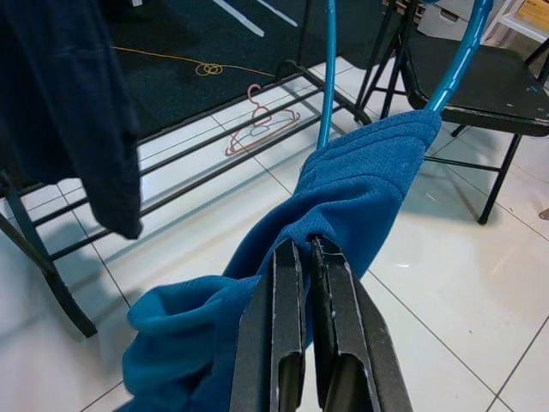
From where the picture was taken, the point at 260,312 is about 8 cm away.
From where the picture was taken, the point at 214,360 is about 12 cm away.
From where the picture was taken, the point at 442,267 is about 99 cm away.
